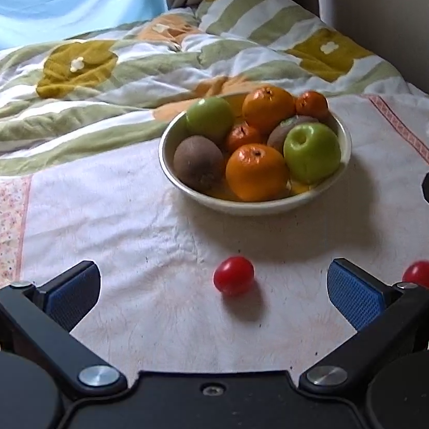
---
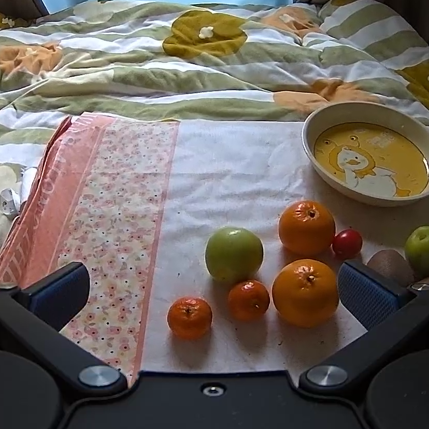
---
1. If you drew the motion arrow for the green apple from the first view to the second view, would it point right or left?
left
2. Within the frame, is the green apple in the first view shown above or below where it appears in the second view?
above
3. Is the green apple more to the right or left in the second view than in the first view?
left
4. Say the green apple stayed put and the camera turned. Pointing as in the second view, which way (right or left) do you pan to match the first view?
left
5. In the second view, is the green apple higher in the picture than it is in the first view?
no
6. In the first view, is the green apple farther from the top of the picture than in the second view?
no
